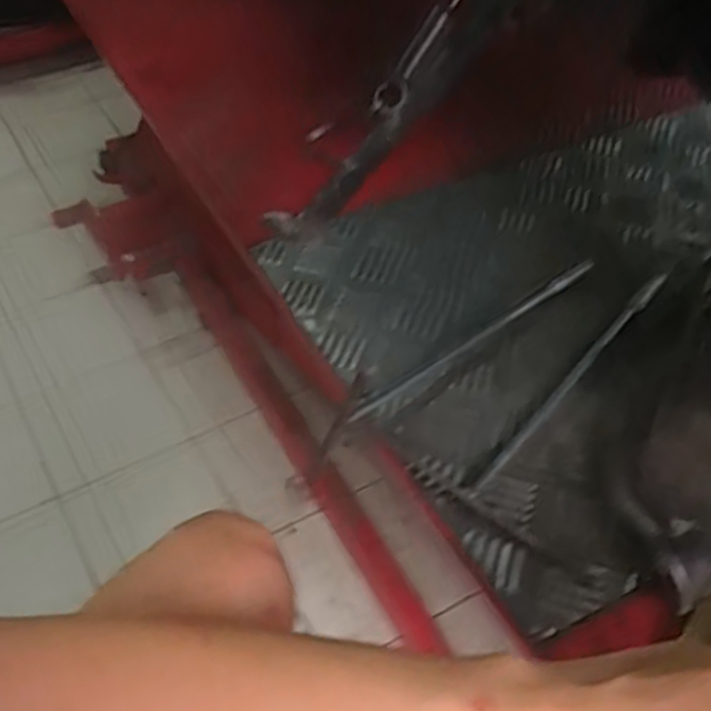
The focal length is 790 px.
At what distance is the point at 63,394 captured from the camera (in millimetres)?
1123

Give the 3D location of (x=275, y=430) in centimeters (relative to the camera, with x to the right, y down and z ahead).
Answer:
(-11.3, 10.6, 109.9)

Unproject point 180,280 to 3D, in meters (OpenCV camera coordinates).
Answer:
(-0.287, -0.121, 1.278)

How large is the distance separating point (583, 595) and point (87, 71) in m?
1.436

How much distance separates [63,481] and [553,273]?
72.1 cm

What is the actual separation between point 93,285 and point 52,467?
0.355m

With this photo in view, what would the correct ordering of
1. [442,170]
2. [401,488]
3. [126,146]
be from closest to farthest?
[442,170] < [401,488] < [126,146]

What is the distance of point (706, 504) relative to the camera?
51.4 cm

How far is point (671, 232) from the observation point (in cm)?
70.2

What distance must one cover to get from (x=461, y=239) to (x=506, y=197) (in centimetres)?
6.7

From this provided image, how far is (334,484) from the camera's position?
104.2cm

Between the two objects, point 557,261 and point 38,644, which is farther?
point 557,261

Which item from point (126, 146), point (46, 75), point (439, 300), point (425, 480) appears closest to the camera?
point (425, 480)

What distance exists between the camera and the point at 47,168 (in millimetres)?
1440

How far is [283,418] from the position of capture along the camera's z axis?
43.78 inches

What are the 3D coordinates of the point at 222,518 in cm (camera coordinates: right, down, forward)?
(-7.7, 9.4, 44.8)

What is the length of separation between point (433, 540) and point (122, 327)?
571mm

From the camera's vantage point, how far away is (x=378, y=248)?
26.23 inches

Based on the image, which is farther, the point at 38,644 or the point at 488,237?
the point at 488,237

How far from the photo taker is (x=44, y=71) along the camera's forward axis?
1578 millimetres

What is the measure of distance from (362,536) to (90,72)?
3.516 ft

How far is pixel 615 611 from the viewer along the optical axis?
1.512ft

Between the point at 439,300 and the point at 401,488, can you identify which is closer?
the point at 439,300
